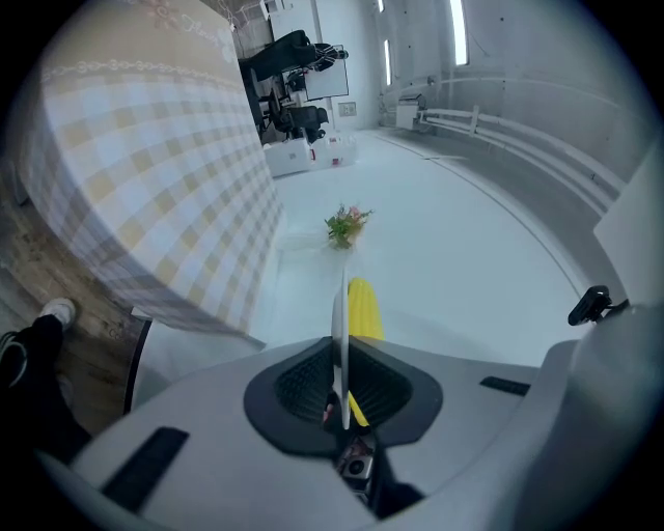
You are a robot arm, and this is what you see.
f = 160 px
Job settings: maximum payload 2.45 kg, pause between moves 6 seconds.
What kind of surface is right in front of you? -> It is a smooth, plain white surface.
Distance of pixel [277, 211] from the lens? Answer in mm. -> Approximately 653 mm
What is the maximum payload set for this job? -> 2.45 kg
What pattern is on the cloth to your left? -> It has a checked pattern in beige and white.
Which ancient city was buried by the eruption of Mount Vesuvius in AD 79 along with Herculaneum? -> Pompeii was buried in that eruption.
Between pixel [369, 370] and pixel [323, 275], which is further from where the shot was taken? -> Pixel [323, 275]
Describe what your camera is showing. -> A wide, rounded view looks past the gripper and a long yellow object to a white surface with a small bunch of flowers, with a checked cloth on the left and a chair and office items in the background.
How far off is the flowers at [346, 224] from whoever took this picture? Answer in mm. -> Approximately 531 mm
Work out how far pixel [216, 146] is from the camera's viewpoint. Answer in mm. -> Approximately 263 mm
